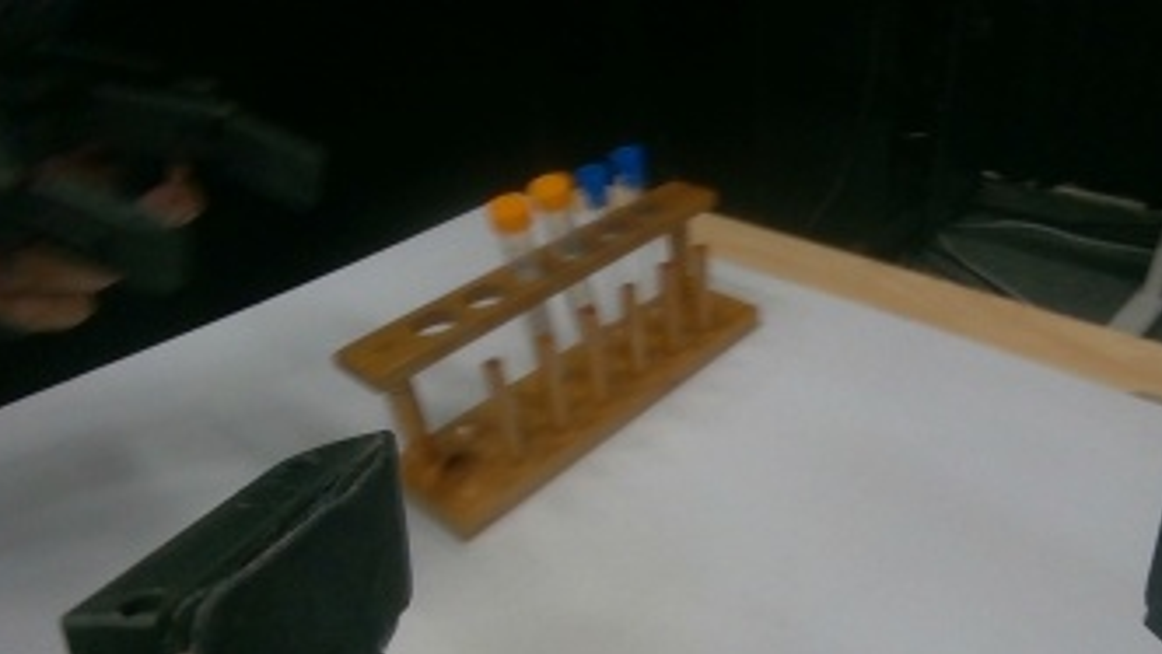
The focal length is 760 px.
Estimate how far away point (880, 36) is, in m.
1.422
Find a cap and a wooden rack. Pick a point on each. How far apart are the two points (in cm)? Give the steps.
Cap: at (505, 208), depth ≈ 36.4 cm
Wooden rack: at (481, 463), depth ≈ 38.3 cm
Gap across the image ≈ 12.5 cm
Depth gap = 38.3 - 36.4 = 1.9 cm
Straight-line distance = √(gap across the image² + depth gap²) = √(12.5² + 1.9²) = 12.6 cm
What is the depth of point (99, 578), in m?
0.356
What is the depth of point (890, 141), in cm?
160.1
